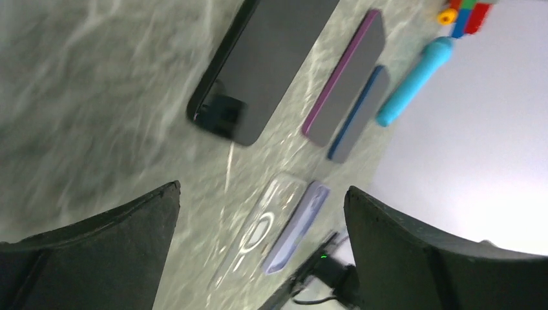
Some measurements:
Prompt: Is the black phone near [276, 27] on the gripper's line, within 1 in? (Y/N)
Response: N.

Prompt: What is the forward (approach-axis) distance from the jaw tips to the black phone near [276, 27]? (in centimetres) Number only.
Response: 10.0

